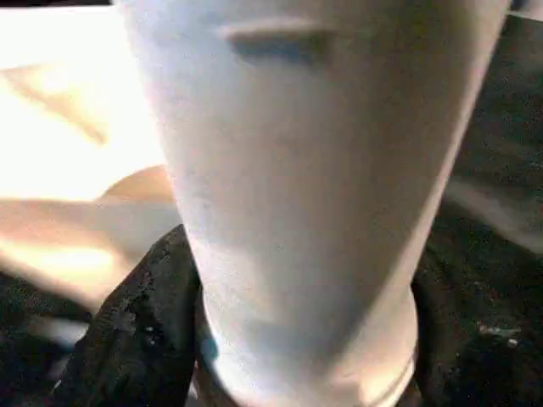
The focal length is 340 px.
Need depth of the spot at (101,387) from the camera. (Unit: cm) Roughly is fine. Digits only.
6
